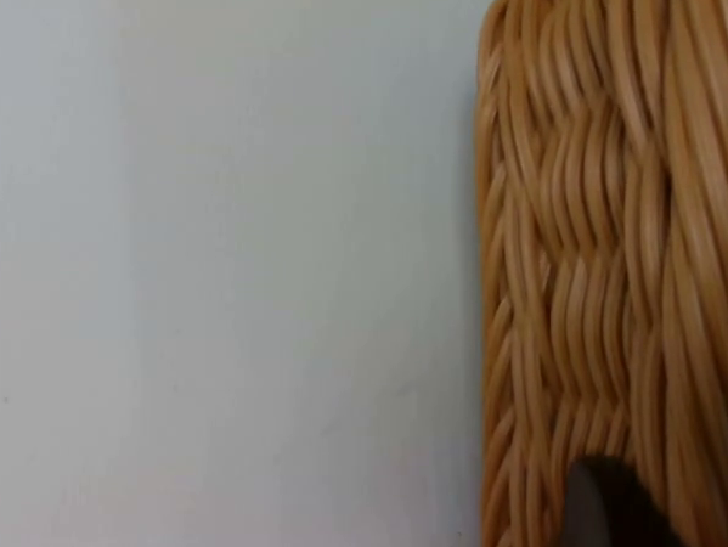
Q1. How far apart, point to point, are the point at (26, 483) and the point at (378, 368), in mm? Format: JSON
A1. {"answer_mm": 77}

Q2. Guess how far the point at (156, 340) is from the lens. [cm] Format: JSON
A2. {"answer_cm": 14.5}

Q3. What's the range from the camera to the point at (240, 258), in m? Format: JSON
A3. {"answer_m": 0.158}

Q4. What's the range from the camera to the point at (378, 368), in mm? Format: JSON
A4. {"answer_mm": 173}

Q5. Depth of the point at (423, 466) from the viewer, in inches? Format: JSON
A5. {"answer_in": 6.9}

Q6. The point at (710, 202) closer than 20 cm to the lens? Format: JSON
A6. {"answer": true}

